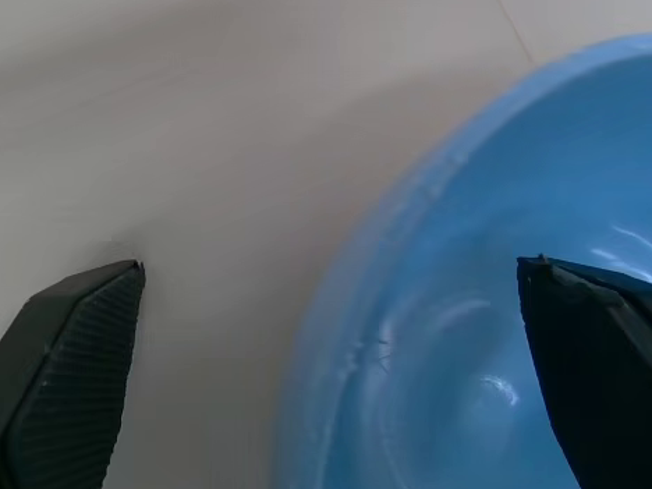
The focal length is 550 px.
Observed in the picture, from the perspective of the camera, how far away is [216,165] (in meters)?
0.11

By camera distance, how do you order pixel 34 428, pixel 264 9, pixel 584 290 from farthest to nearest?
pixel 264 9, pixel 584 290, pixel 34 428

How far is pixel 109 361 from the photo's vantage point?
8.2 centimetres

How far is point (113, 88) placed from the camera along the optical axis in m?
0.11

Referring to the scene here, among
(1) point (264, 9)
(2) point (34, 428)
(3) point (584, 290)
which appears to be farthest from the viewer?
(1) point (264, 9)

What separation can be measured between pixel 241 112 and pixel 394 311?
0.05m

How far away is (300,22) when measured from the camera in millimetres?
128

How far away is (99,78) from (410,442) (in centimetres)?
9.4

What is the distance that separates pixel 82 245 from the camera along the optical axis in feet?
0.33

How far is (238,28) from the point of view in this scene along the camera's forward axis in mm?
121

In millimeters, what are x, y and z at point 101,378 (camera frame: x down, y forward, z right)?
(20, 78, -33)

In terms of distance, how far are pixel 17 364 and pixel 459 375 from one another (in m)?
0.08

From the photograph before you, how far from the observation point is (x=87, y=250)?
0.330ft

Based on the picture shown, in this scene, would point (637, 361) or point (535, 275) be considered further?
point (535, 275)

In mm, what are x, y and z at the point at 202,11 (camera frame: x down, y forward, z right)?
(-51, 117, -27)

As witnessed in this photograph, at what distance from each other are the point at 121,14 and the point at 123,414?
0.08 meters

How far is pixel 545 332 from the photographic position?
0.308 feet

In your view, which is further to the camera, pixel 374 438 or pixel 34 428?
pixel 374 438

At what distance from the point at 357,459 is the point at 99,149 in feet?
0.25

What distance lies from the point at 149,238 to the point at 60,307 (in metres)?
0.04

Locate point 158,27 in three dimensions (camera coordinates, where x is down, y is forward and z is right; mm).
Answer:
(-46, 112, -36)

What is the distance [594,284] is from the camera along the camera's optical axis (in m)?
0.08

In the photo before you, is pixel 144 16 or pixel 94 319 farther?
pixel 144 16
